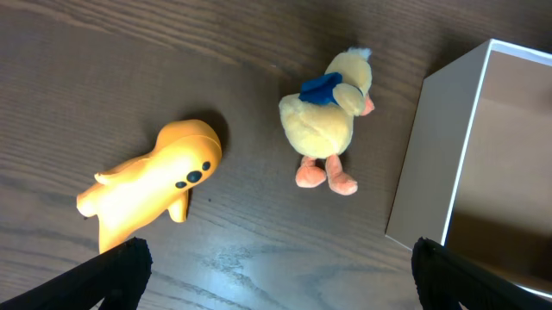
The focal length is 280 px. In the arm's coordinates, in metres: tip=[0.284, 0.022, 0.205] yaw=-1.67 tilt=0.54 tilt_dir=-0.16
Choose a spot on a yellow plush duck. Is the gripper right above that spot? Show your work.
Yellow plush duck: at (319, 111)
Where the gripper would land: (269, 202)
Offset right in the image ~ 0.045 m
Offset up in the image ~ 0.088 m
Image right, in the arm's axes = (cos(yaw), sin(yaw)) = (cos(-1.67), sin(-1.67)) = (-0.099, -0.995)
Image up, in the arm's axes = (-sin(yaw), cos(yaw)) = (0.995, -0.099)
Move = offset right * image right + offset up * image up = 0.045 * (-0.099, -0.995) + 0.088 * (0.995, -0.099) = (0.083, -0.053) m
Target = tip + move = (0.284, 0.022) + (0.083, -0.053) = (0.367, -0.031) m
Distance to move = sqrt(0.083**2 + (-0.053)**2) = 0.098 m
Lined up (within 0.02 m)? 0.098 >= 0.02, so no
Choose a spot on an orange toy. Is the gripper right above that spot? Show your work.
Orange toy: at (139, 189)
Where the gripper would land: (269, 202)
Offset right in the image ~ -0.115 m
Offset up in the image ~ 0.016 m
Image right, in the arm's axes = (cos(yaw), sin(yaw)) = (cos(-1.67), sin(-1.67)) = (-0.099, -0.995)
Image up, in the arm's axes = (-sin(yaw), cos(yaw)) = (0.995, -0.099)
Move = offset right * image right + offset up * image up = -0.115 * (-0.099, -0.995) + 0.016 * (0.995, -0.099) = (0.027, 0.113) m
Target = tip + move = (0.284, 0.022) + (0.027, 0.113) = (0.311, 0.135) m
Distance to move = sqrt(0.027**2 + 0.113**2) = 0.116 m
Lined up (within 0.02 m)? 0.116 >= 0.02, so no
